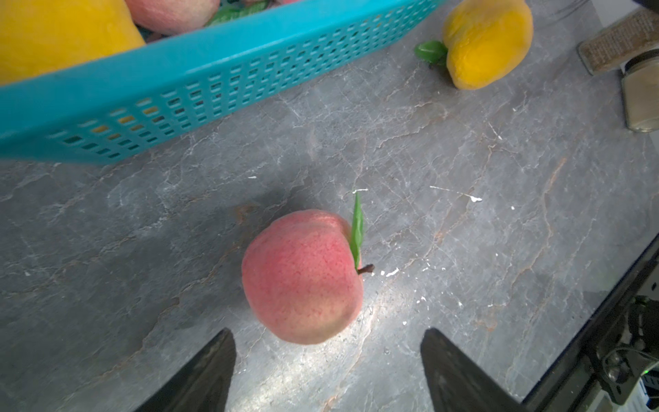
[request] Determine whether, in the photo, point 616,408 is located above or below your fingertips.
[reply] below
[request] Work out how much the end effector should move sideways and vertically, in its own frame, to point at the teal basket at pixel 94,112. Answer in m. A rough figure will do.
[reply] 0.07 m left, 0.08 m up
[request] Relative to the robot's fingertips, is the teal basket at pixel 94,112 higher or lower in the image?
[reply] higher
